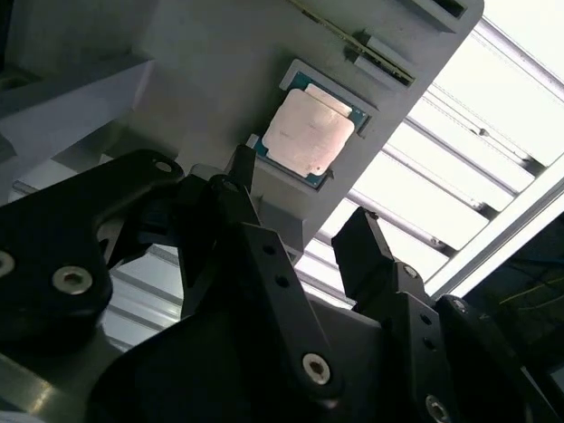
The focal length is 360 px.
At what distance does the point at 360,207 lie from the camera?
0.488 ft

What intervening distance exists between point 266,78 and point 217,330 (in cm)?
16.7

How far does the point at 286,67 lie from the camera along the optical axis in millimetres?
202

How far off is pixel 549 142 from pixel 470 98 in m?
0.064

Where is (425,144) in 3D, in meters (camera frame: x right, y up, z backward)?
(0.092, 0.043, -0.230)

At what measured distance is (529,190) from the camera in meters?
0.243

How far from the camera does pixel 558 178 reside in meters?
0.238

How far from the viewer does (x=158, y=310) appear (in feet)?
1.007

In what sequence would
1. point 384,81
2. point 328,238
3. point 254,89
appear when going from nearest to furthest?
point 384,81, point 254,89, point 328,238

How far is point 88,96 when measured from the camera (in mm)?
146

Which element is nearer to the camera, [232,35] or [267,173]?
[232,35]

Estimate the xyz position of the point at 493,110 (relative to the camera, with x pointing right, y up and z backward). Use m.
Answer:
(0.130, 0.062, -0.219)

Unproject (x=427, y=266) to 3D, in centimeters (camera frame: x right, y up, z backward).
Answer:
(11.3, -4.3, -27.8)

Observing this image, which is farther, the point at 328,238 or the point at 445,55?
the point at 328,238

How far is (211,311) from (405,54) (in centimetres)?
18.1

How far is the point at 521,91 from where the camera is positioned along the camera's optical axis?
0.213 m

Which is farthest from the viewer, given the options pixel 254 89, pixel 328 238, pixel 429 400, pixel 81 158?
pixel 328 238

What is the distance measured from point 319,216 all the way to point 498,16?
153mm

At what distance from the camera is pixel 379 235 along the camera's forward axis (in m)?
0.136

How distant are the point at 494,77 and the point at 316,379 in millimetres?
219

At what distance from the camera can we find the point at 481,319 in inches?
4.26

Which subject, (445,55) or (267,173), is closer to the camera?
(445,55)

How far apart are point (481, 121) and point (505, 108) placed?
0.015 metres
